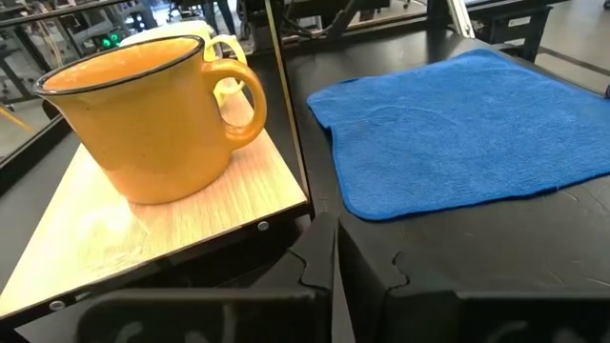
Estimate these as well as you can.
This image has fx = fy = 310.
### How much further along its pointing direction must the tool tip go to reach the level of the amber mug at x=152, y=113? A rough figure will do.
about 9 cm

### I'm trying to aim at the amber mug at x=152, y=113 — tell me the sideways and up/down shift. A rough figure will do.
11 cm to the left and 3 cm up

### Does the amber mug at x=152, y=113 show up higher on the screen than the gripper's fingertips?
yes

